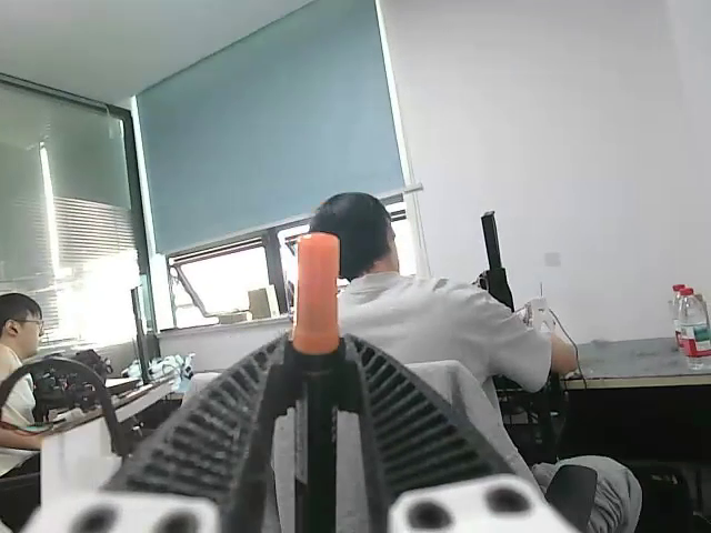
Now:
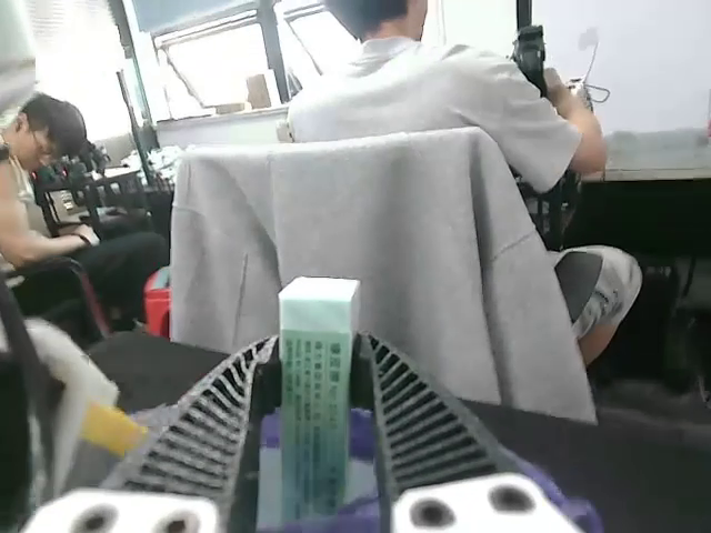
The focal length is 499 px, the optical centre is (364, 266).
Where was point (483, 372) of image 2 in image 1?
out of view
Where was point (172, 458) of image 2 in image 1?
on the gripper
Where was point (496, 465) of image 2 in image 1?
on the gripper
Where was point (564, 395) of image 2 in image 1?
out of view
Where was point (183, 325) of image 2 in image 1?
out of view
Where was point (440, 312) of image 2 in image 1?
out of view
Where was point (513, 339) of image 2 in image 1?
out of view
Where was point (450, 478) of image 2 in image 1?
on the gripper
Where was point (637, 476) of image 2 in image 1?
out of view
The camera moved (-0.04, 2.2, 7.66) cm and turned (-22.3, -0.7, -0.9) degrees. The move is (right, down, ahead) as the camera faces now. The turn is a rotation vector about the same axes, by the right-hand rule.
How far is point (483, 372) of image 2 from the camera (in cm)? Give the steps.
Same point in image 1: out of view, so can't triangulate
Depth by eye ≈ 51.1 cm
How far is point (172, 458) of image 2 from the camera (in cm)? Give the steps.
Same point in image 1: it moves with the camera, so can't triangulate
Depth by eye ≈ 8.8 cm
